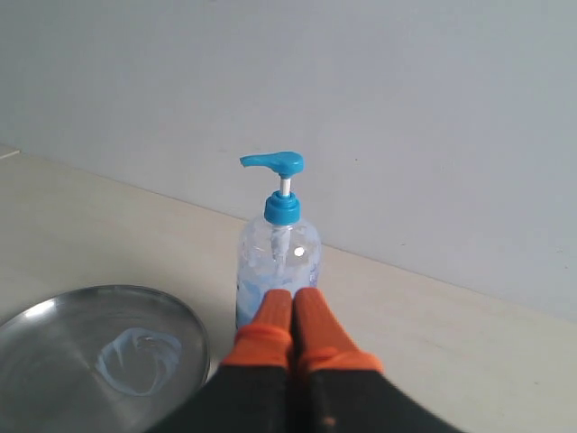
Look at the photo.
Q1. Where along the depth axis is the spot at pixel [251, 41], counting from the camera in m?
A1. roughly 0.667m

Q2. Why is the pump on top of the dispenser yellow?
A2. The pump on top is blue, not yellow.

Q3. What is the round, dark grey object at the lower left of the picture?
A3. A shallow metal dish or pan

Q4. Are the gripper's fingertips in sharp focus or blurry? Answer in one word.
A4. Blurry

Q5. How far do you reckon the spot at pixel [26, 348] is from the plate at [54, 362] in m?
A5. roughly 0.044m

